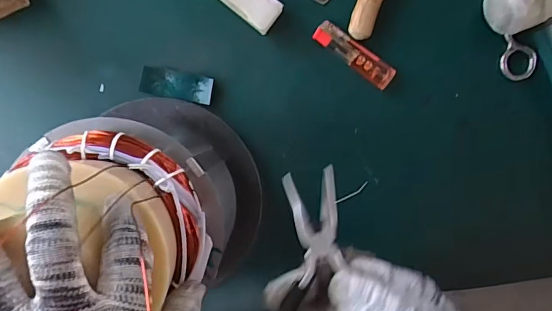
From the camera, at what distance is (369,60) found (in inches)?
16.78

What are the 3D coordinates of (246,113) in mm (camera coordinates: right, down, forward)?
(-29, -42, 432)

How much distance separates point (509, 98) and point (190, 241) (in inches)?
13.59

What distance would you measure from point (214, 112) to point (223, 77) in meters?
0.035

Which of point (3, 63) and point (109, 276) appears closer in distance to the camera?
point (109, 276)

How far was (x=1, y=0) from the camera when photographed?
40.4 centimetres

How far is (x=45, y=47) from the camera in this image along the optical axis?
1.445 ft

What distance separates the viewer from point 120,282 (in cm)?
19.3

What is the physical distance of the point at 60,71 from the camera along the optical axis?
1.445 feet

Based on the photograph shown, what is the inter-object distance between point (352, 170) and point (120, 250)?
11.15 inches

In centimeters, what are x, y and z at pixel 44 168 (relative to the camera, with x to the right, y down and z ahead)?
(-10.2, 0.6, 19.4)

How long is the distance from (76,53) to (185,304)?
0.305 meters

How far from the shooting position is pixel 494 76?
1.401 ft

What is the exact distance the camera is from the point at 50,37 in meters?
0.440

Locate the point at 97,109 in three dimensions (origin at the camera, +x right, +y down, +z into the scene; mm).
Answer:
(-178, -46, 439)

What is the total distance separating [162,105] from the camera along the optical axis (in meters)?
0.425

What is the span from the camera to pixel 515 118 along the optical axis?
0.433 metres

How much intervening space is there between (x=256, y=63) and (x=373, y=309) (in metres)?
0.277

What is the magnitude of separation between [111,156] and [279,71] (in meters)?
0.209

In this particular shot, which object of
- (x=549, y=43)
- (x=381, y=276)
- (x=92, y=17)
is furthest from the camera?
(x=92, y=17)

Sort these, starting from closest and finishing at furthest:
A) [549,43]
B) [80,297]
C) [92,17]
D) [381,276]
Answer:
[80,297], [381,276], [549,43], [92,17]

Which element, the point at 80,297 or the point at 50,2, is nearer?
the point at 80,297
